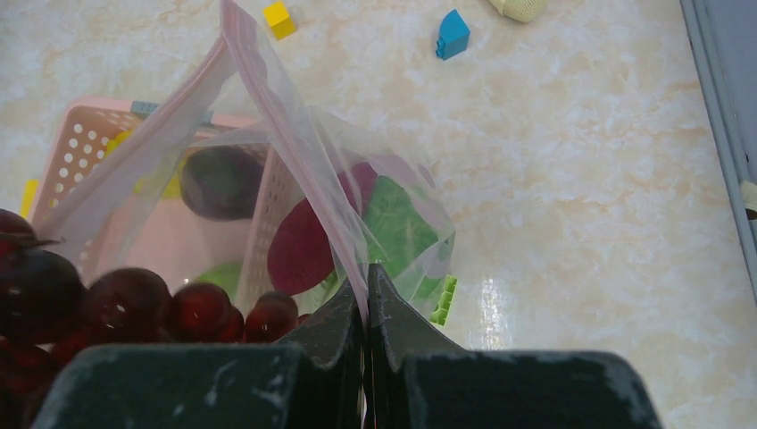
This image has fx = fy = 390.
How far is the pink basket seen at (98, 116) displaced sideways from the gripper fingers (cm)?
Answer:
26.8 cm left
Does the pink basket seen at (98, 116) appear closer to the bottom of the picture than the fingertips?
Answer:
no
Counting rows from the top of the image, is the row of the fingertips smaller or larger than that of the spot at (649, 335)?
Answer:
smaller
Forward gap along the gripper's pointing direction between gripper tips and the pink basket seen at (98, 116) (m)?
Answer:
0.235 m
